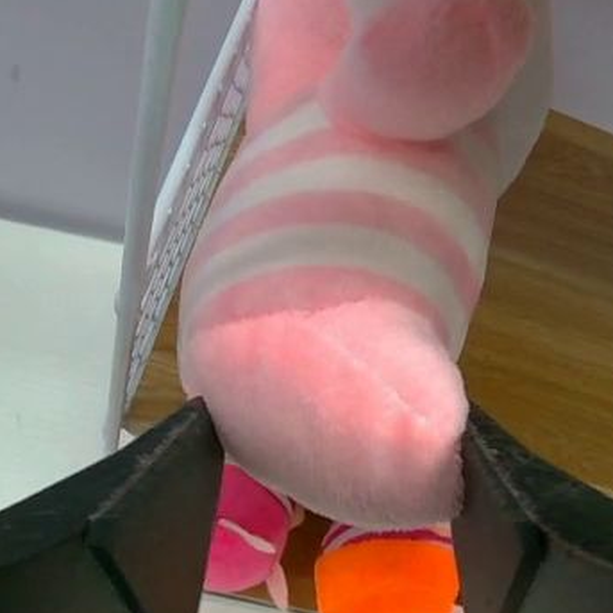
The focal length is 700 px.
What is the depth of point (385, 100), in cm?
13.2
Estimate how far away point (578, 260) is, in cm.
26.5
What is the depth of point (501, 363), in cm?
23.1
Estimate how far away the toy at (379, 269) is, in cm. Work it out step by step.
Physical span ≈ 5.7 cm
Opposite edges: (199, 236), (480, 288)
Span in the image = sqrt((480 - 199)^2 + (288 - 236)^2) = 286 px
Depth = focal length * physical span / span in the image = 700 * 5.7 / 286 = 14.0 cm
